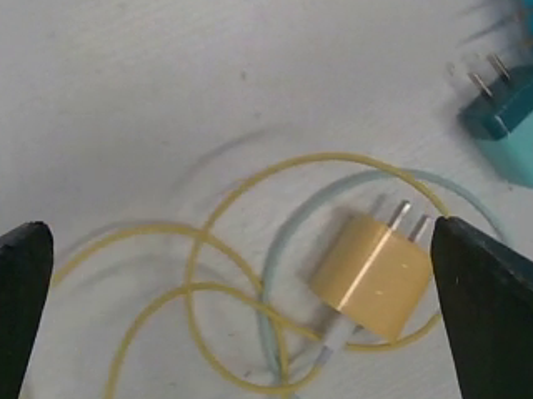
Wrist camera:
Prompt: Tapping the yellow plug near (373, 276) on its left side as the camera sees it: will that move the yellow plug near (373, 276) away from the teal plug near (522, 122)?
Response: No.

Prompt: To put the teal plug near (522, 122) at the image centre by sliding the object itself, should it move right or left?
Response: Left.

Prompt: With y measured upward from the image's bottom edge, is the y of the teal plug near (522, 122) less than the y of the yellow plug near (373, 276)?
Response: No.

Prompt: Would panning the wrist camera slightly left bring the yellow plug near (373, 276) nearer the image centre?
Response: No.

